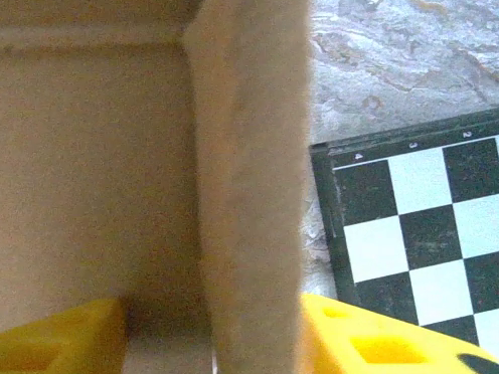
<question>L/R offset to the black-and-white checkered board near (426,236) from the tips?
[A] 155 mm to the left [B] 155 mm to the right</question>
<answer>[B] 155 mm to the right</answer>
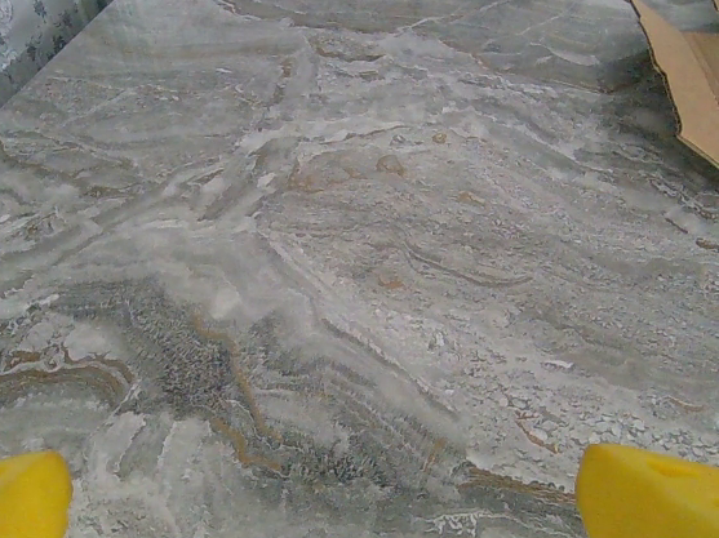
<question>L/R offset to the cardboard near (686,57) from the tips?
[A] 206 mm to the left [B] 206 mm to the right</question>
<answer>[B] 206 mm to the right</answer>
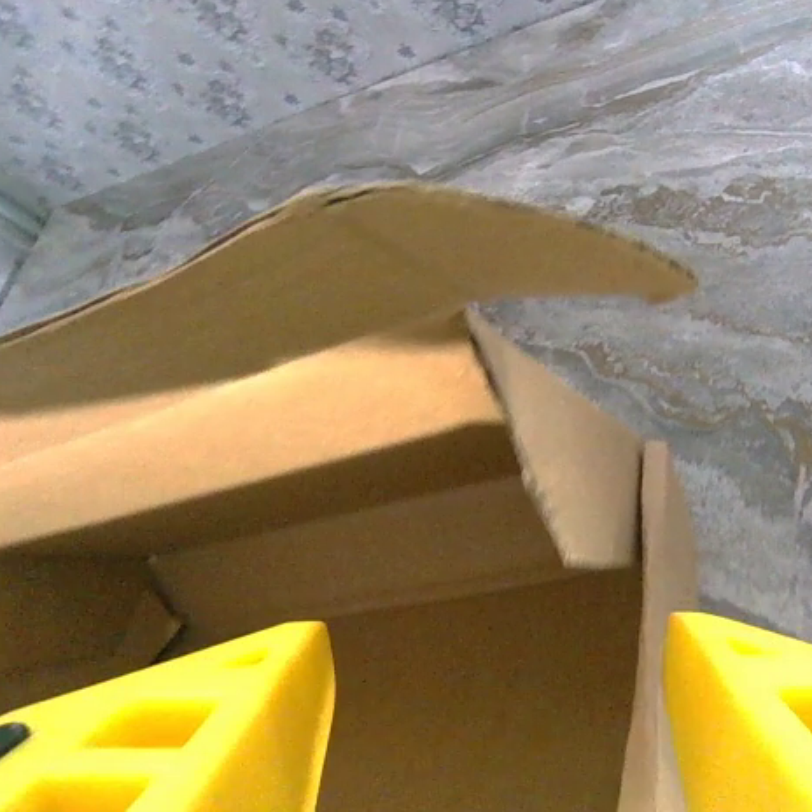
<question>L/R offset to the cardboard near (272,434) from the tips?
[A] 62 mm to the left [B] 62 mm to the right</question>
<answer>[A] 62 mm to the left</answer>
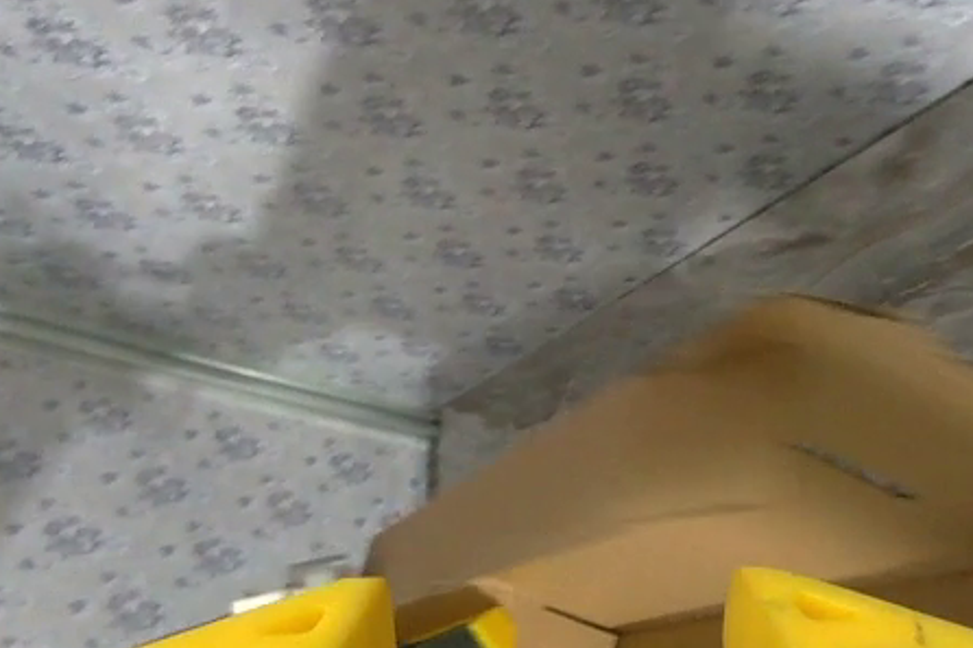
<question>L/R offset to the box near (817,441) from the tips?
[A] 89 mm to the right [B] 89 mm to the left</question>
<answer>[A] 89 mm to the right</answer>
